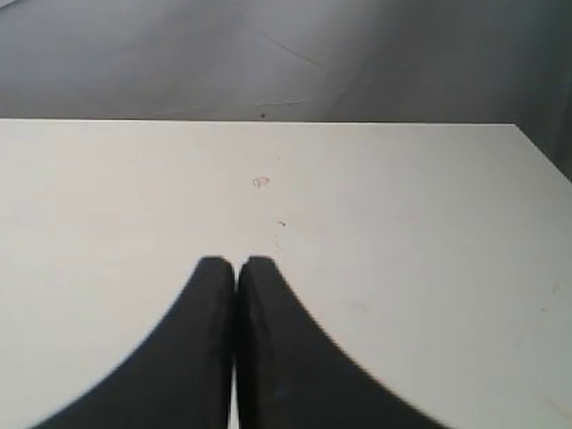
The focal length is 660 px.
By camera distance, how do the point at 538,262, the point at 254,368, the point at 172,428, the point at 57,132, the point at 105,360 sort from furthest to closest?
the point at 57,132, the point at 538,262, the point at 105,360, the point at 254,368, the point at 172,428

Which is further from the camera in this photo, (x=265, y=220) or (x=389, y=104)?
(x=389, y=104)

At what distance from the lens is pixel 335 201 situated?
575 mm

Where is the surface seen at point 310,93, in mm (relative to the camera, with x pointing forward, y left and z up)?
(1014, -39, 185)

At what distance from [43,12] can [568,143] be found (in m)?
0.82

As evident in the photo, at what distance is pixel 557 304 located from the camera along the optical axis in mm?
477

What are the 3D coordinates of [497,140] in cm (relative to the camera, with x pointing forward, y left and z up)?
(70.2, -21.5, 7.6)

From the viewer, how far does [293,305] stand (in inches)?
3.91

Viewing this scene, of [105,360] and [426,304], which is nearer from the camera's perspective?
[105,360]

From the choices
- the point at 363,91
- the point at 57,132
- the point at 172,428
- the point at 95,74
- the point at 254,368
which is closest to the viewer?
the point at 172,428

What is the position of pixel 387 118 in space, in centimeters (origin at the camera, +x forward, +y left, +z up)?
(104.9, -15.9, 15.1)

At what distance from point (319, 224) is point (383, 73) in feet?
1.75

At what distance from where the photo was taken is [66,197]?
550 mm

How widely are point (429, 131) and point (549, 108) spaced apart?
44.2cm

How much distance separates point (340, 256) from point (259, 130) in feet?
0.75

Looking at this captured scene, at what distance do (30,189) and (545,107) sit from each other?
81.1 cm

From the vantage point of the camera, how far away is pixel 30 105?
0.97m

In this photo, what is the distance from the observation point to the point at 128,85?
3.186ft

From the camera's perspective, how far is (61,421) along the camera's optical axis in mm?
65

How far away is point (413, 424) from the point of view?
0.07 metres

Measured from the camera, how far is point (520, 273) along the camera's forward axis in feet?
1.66

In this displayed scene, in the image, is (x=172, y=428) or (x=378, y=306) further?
(x=378, y=306)

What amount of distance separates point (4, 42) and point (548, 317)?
2.598ft
